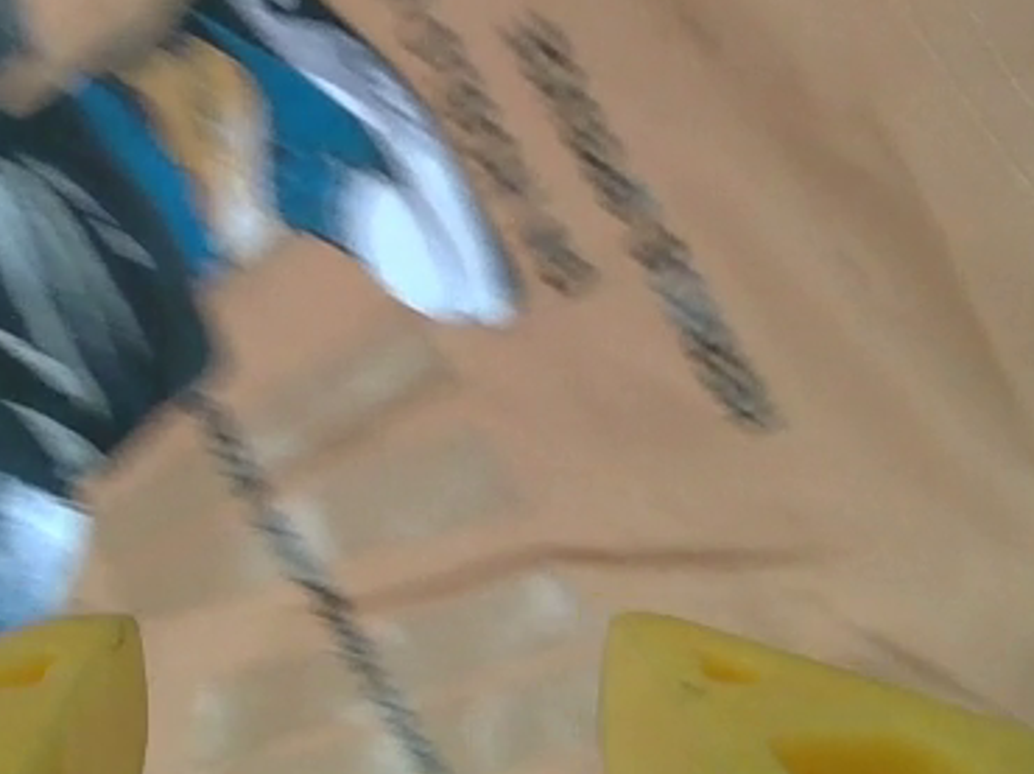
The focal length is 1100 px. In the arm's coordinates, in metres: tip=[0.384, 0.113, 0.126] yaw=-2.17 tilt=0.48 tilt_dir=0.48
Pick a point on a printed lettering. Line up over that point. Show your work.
Printed lettering: pixel (638, 222)
Where the gripper would land: (625, 331)
Error right in the image ≈ 0.001 m
Error up in the image ≈ 0.020 m
Image right, in the arm's axes = (cos(yaw), sin(yaw)) = (cos(-2.17), sin(-2.17)) = (-0.564, -0.826)
Image up, in the arm's axes = (-sin(yaw), cos(yaw)) = (0.826, -0.564)
Move = error right × image right + error up × image up = 0.001 × (-0.564, -0.826) + 0.020 × (0.826, -0.564) = (0.016, -0.012) m
New position = tip + move = (0.384, 0.113) + (0.016, -0.012) = (0.400, 0.101) m
Distance to move = √(0.016² + (-0.012)²) = 0.02000 m
Lined up before the move (within 0.02 m)? 0.02000 ≥ 0.02, so no
